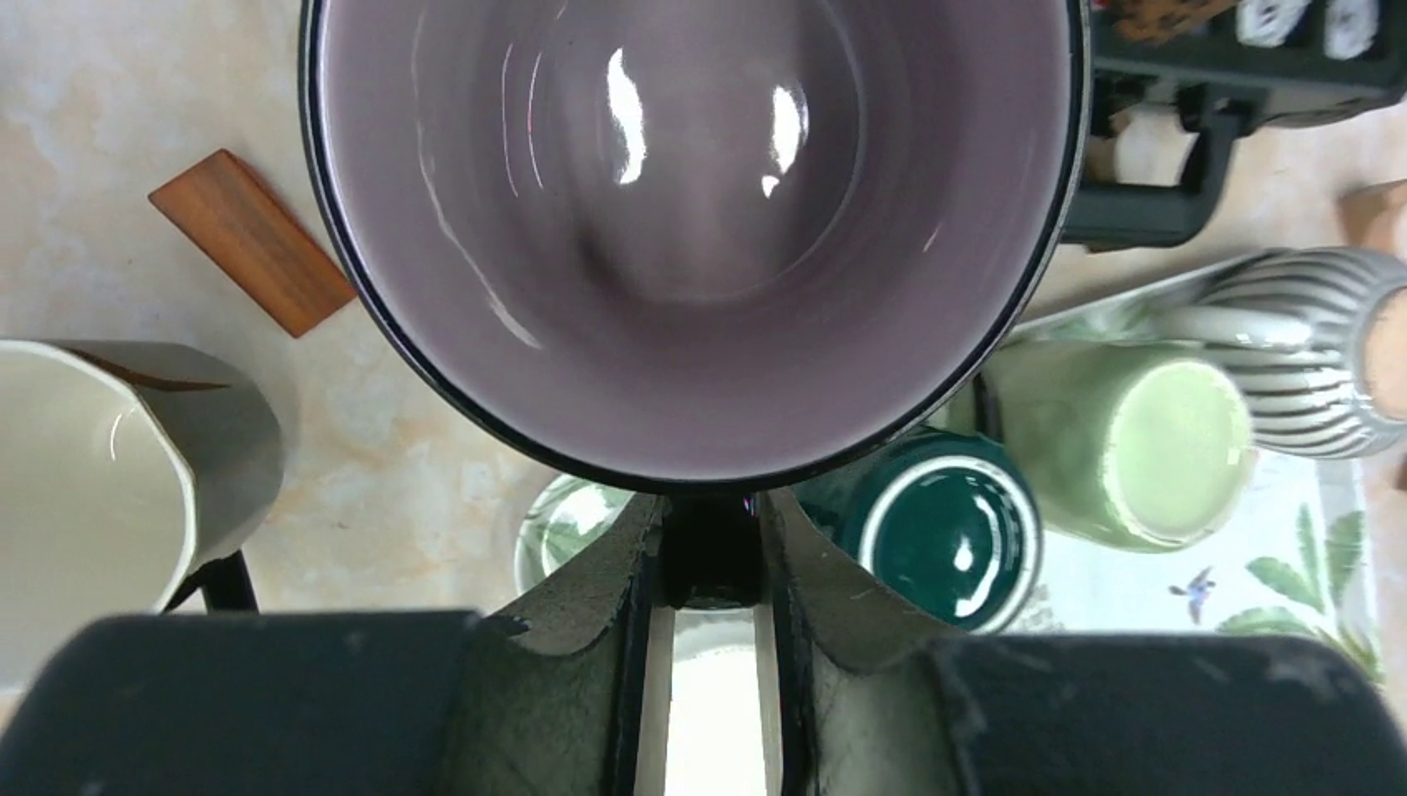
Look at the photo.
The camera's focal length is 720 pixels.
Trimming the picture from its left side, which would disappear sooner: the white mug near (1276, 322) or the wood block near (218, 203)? The wood block.
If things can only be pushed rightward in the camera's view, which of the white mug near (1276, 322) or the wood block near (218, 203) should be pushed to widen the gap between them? The white mug.
